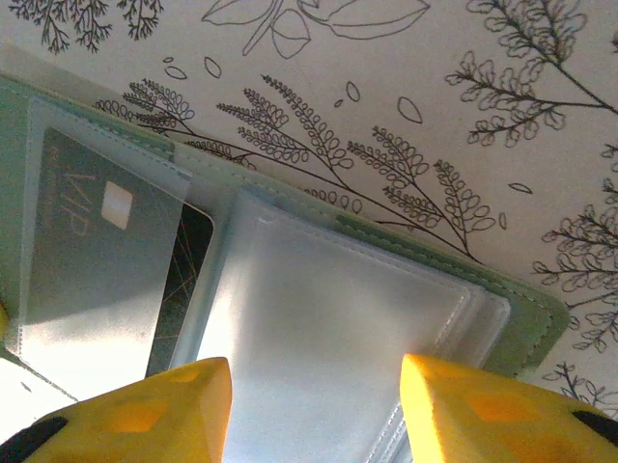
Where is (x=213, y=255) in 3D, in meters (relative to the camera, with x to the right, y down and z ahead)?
(-0.025, 0.006, 0.098)

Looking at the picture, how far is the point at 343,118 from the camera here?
0.086m

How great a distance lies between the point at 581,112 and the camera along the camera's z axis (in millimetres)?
74

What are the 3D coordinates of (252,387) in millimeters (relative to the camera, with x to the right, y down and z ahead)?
(-17, 45, 108)

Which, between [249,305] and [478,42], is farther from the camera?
[249,305]

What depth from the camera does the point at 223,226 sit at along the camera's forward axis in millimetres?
95

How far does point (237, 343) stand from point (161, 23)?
3.32 inches

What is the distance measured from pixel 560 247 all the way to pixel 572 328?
0.021m

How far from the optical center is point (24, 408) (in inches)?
6.00

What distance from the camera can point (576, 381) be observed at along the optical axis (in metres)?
0.091

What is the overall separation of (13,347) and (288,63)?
0.143 m

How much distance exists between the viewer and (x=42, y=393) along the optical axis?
0.146 meters

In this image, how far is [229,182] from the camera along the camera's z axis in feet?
0.303

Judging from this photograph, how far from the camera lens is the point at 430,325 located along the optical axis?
91 mm

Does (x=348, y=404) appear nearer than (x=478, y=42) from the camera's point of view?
No

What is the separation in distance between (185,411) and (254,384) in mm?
44

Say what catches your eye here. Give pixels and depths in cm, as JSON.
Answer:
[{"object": "dark card", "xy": [183, 280], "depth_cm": 10.2}, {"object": "grey VIP card", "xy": [87, 270], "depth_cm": 11.1}, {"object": "card holder", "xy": [521, 328], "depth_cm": 8.9}]
